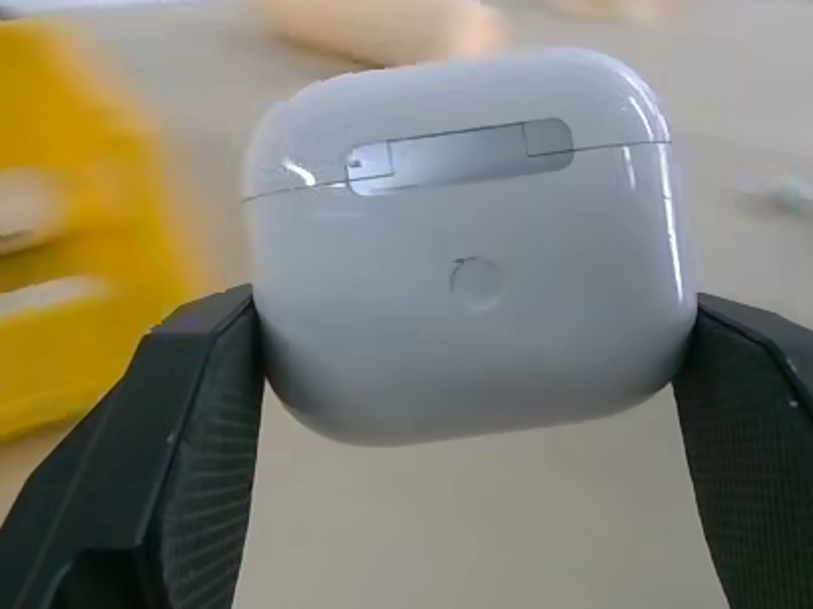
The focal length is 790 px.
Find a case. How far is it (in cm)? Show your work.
Pixel: (471, 269)
Opposite edges: (256, 274), (677, 219)
Size in pixels = √((677 − 256)² + (274 − 219)²) = 425 px
Actual size ≈ 4.9 cm
Depth = focal length × actual size ÷ size in pixels = 790 × 4.9 ÷ 425 = 9.1 cm
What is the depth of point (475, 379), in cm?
9.1
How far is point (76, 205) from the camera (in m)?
0.302
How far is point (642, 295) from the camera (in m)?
0.090
